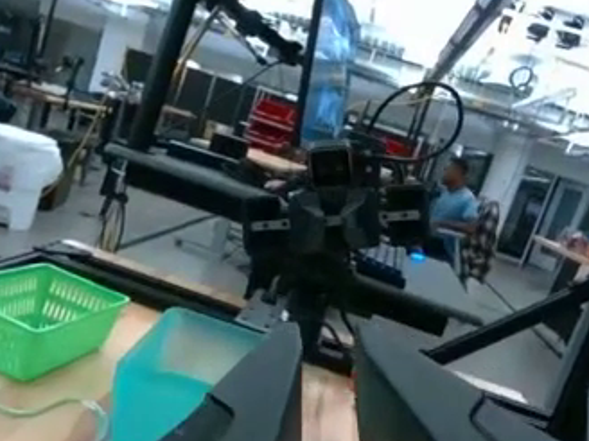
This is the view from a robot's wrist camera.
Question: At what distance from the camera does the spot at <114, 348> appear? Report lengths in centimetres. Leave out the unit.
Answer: 60.2

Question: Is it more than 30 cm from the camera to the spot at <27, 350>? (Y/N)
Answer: Y

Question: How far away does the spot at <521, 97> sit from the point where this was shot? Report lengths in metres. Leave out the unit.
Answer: 4.272

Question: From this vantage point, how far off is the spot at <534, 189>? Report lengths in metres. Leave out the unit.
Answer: 4.397

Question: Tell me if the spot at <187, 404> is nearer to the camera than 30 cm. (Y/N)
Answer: N

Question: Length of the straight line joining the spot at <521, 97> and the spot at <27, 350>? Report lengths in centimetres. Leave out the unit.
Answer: 434.5

